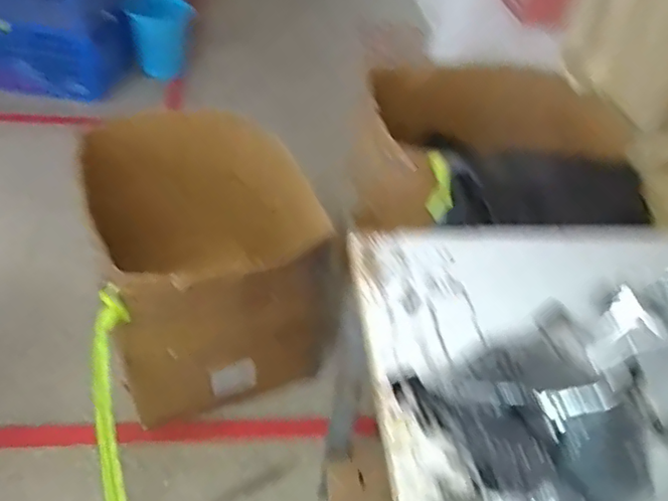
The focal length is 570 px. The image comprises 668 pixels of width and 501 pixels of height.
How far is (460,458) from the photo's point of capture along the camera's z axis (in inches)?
23.23

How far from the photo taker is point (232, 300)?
3.843 ft

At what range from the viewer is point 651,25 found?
1396 millimetres

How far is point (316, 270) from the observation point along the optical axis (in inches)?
46.50

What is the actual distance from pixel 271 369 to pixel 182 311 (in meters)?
0.297

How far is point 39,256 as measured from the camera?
73.22 inches

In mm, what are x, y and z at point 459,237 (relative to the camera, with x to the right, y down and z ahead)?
(189, -19, 867)

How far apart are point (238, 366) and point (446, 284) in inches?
26.72

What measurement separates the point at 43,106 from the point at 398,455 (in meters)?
2.199

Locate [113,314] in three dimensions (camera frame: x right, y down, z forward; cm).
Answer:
(-39.7, 11.5, 103.2)

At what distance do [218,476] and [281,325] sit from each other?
1.200 ft

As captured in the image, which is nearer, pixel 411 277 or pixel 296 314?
pixel 411 277

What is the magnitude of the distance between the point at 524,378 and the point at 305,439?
2.613ft

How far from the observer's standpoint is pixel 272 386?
54.18 inches

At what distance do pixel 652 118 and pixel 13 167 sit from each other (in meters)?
1.934

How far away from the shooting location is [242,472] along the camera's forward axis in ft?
4.216

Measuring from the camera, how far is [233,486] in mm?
1272

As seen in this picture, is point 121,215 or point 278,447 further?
point 121,215

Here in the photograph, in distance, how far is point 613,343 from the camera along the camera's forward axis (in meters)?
0.575

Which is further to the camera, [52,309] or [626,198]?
[52,309]

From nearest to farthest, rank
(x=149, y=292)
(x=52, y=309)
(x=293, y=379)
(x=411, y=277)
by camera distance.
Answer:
(x=411, y=277) → (x=149, y=292) → (x=293, y=379) → (x=52, y=309)

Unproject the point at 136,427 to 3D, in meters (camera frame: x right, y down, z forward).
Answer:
(-0.454, 0.405, 1.318)

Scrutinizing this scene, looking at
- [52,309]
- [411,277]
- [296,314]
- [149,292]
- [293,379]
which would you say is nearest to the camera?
[411,277]
